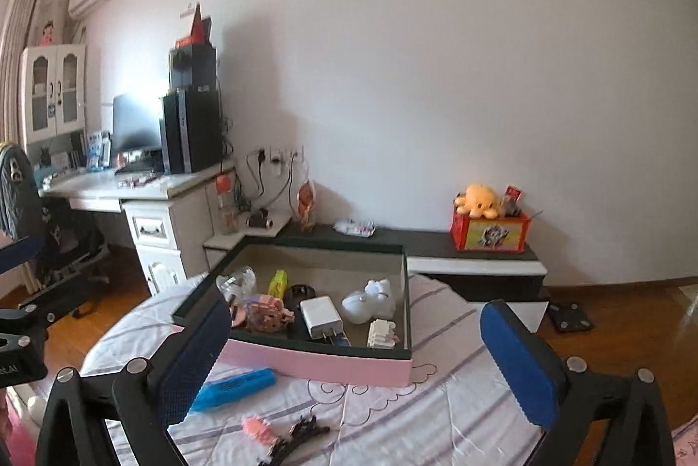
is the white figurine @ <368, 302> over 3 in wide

no

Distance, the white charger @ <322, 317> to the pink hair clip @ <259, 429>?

That's roughly 15.2 cm.

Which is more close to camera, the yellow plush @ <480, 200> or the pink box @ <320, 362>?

It's the pink box.

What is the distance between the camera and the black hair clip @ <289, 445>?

Roughly 20.4 cm.

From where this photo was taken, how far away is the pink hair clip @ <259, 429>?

It's roughly 21.0 cm from the lens.

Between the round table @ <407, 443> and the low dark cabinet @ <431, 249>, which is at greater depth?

The low dark cabinet, I'd say.

